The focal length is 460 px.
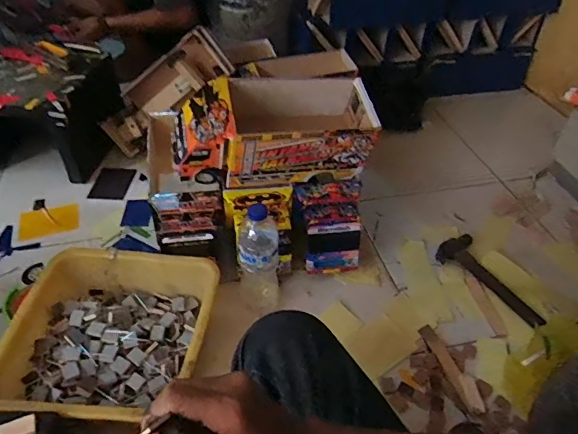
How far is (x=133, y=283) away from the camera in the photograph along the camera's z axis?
0.772 m

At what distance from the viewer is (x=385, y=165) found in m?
1.169

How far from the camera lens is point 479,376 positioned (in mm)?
741

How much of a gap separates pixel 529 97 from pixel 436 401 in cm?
108.1

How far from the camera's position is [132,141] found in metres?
1.112

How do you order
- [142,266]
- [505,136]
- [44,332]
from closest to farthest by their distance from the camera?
[44,332] → [142,266] → [505,136]

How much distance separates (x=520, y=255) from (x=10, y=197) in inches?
44.28

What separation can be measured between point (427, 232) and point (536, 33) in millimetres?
856

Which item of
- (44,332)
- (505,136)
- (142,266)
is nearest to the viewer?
(44,332)

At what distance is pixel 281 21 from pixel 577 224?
914 millimetres

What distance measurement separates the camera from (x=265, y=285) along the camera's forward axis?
829mm

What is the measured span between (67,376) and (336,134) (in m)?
0.537

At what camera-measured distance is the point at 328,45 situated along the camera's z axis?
1272 millimetres

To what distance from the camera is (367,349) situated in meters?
0.756

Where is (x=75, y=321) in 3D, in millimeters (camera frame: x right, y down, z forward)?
(-324, 158, 694)

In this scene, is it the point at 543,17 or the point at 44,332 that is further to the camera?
the point at 543,17

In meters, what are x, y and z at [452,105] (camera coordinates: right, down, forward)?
(0.558, -0.380, 1.563)

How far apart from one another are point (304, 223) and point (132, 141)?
0.540m

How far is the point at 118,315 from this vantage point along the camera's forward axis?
71.1 centimetres

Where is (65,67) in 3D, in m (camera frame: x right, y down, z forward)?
(-0.500, -0.334, 1.025)

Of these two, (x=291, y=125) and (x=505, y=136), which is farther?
(x=505, y=136)

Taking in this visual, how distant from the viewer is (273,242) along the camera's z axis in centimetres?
75.4

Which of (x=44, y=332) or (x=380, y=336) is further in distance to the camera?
(x=380, y=336)
